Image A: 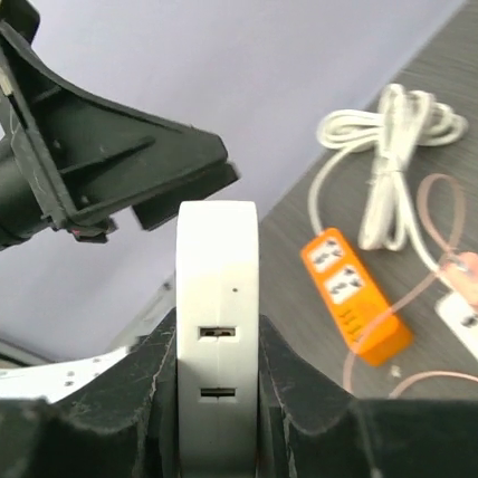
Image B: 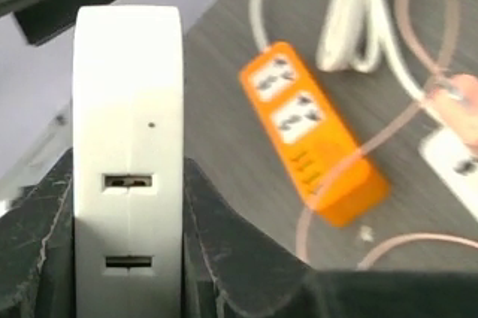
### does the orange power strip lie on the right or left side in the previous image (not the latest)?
Right

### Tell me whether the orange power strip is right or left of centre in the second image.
Right

